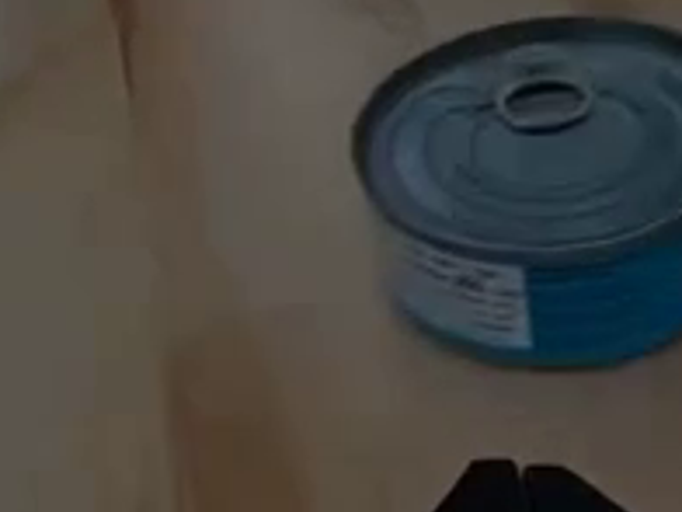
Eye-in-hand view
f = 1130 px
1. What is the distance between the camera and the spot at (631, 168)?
8.6 inches
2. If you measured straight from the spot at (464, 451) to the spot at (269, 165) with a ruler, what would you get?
4.5 inches
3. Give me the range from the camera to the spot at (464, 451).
8.5 inches
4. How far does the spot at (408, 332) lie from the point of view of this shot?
9.6 inches
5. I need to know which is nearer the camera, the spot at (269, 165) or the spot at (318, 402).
The spot at (318, 402)
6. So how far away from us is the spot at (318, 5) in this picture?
14.4 inches
